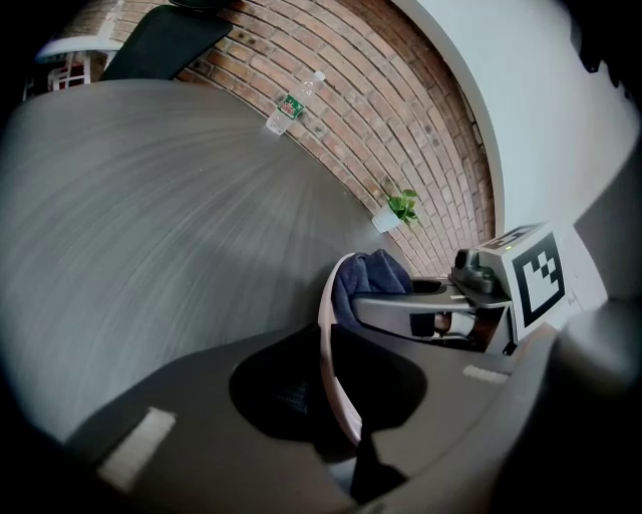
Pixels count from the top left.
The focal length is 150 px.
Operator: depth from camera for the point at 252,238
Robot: Somewhere near 13.4 centimeters.
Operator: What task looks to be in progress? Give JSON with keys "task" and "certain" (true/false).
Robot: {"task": "possibly handling the blue cloth item near the gripper", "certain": false}
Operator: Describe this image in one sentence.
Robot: A fisheye view from a gripper shows a grey tabletop with a plastic bottle, a small potted plant, a blue cloth item and a device with a black-and-white marker, next to a brick-patterned surface.
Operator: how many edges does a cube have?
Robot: 12 edges
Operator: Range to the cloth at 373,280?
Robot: It's about 13.9 centimeters away.
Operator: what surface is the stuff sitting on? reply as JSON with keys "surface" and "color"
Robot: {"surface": "smooth tabletop", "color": "grey"}
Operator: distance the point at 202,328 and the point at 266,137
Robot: Estimated: 42.5 centimeters.
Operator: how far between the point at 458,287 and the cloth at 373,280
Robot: 8.6 centimeters or so.
